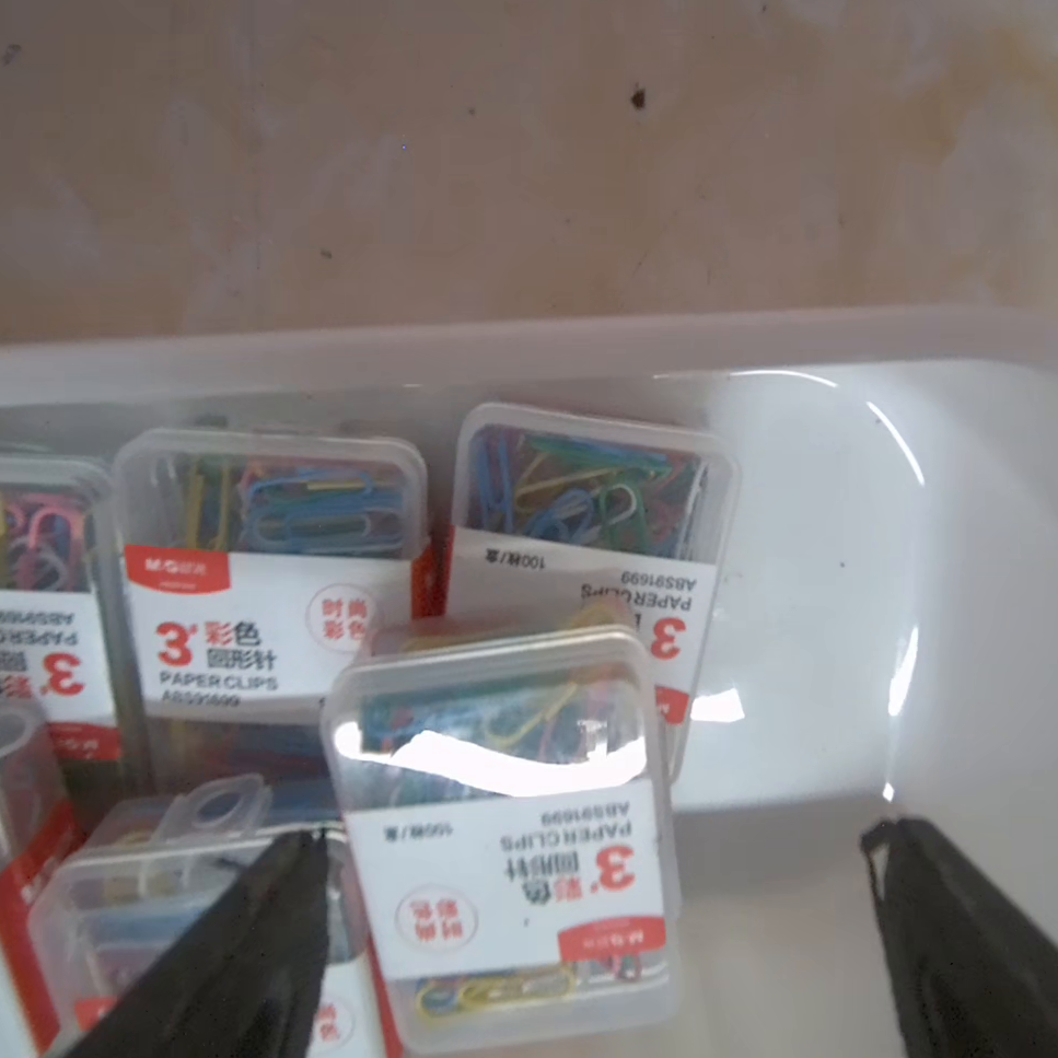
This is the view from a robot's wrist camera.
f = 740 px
**Question:** At what distance from the camera does the paper clips at (x=267, y=562) appear?
**Answer:** 129 mm.

**Question:** Find any case. Give the pixel, then the depth in mm.
**Answer:** (x=504, y=732), 118 mm

